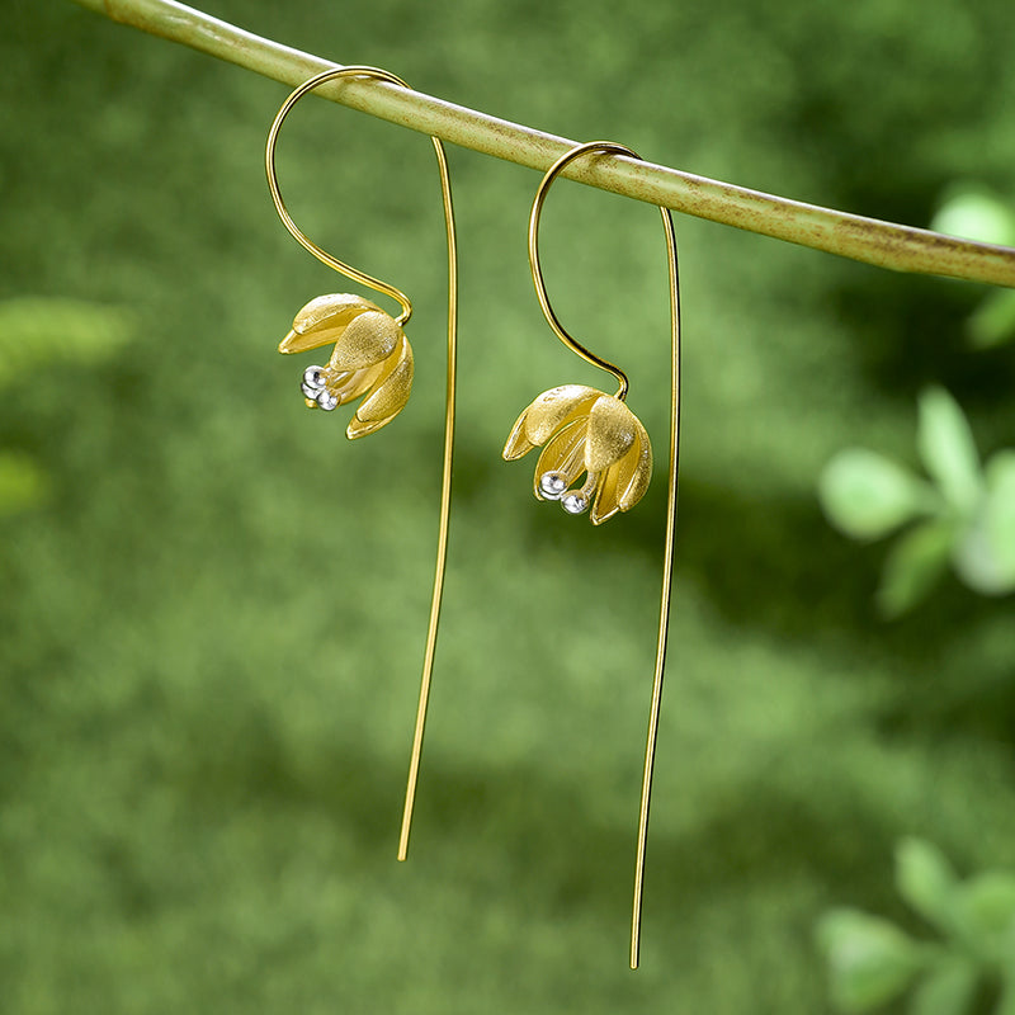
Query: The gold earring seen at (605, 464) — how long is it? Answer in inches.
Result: 2.1
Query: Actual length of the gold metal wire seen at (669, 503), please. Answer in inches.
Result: 2.0
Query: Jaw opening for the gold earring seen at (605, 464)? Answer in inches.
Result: 0.4
